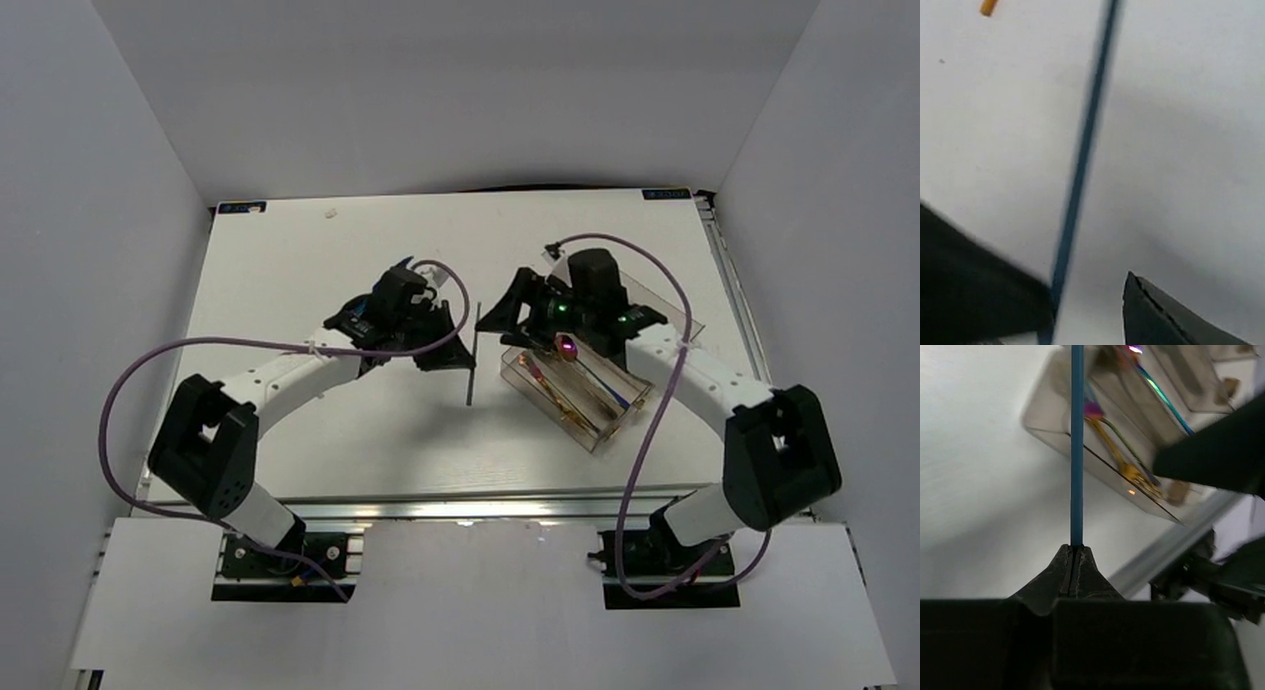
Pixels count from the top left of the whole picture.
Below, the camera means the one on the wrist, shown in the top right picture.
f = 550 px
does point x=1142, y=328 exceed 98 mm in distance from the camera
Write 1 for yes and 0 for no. 1
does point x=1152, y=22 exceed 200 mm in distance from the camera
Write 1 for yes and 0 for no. 1
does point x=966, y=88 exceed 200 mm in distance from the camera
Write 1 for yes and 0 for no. 1
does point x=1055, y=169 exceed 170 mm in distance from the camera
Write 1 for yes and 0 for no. 1
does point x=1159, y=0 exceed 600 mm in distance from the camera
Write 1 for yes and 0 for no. 0
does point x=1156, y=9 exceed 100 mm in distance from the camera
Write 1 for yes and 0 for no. 1
